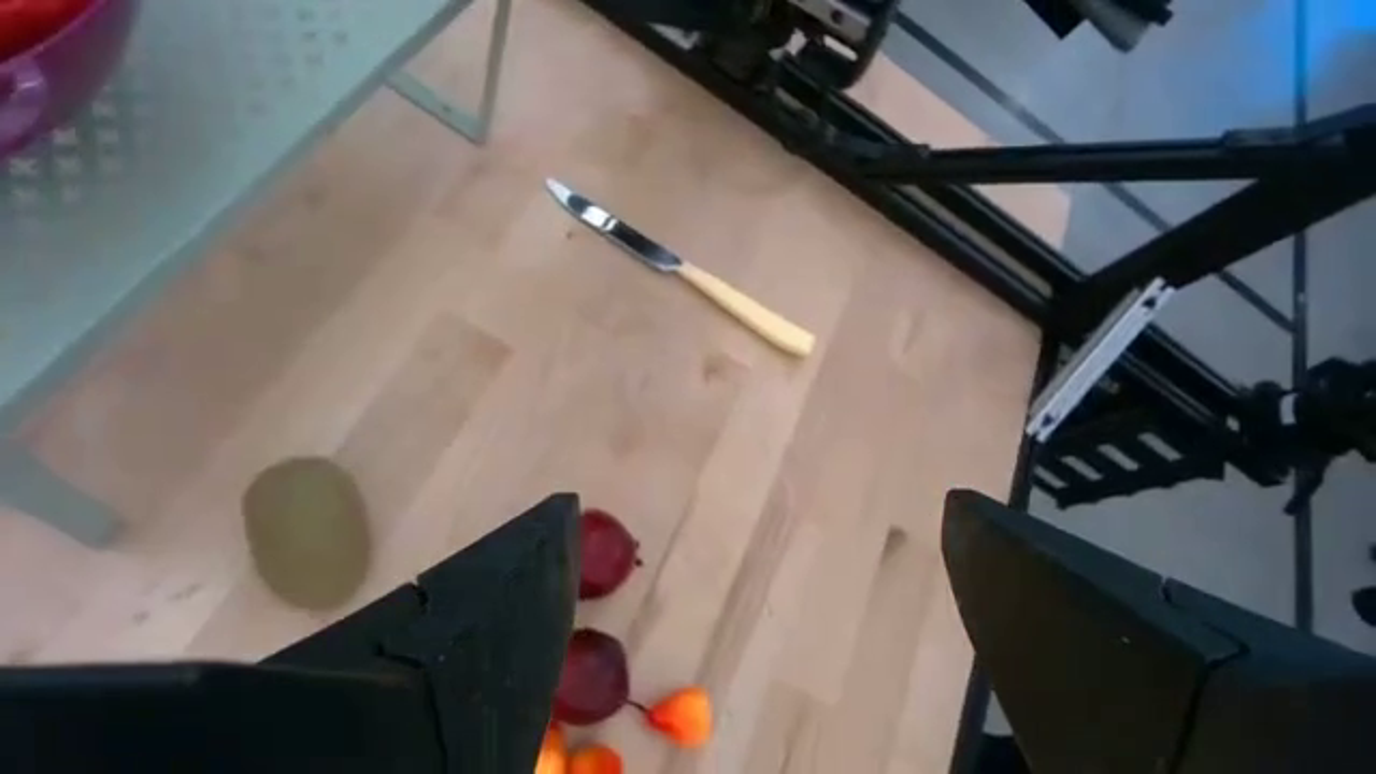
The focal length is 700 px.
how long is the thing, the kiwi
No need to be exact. I'd say 74 millimetres.
